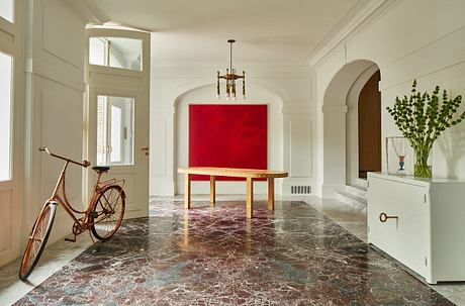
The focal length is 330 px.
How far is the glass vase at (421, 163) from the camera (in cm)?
302.1
